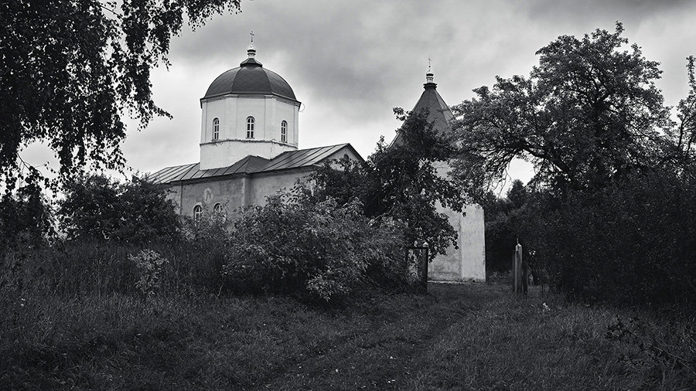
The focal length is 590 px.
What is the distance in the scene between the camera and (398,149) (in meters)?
21.0

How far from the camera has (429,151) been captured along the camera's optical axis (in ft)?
71.5

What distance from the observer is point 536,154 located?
22.8 meters

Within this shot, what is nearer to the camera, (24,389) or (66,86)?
(24,389)

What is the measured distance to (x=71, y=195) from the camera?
82.5 ft

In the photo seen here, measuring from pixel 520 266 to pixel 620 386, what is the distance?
32.0 feet

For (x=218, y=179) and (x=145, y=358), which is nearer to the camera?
(x=145, y=358)

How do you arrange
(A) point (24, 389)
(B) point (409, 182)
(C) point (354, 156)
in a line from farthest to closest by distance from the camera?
(C) point (354, 156), (B) point (409, 182), (A) point (24, 389)

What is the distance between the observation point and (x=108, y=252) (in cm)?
1051

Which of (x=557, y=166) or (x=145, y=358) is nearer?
(x=145, y=358)

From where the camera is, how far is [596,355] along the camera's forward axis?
25.2ft

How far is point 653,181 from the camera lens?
10.9 m

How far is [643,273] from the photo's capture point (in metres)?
10.8

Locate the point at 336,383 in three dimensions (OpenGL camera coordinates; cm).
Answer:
(-14, -221, -691)

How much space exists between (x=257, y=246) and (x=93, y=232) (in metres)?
15.6

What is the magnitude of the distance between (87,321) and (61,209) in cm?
1958

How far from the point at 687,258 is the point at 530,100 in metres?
13.2

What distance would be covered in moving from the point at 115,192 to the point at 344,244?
16426mm

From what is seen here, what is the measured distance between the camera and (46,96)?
269 inches

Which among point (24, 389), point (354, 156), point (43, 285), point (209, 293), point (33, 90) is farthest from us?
point (354, 156)

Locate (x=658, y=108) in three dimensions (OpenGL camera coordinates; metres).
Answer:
(11.33, 3.17, -21.47)

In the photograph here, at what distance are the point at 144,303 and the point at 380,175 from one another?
13.1m

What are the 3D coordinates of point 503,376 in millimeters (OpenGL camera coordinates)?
(1836, -2147, -6965)
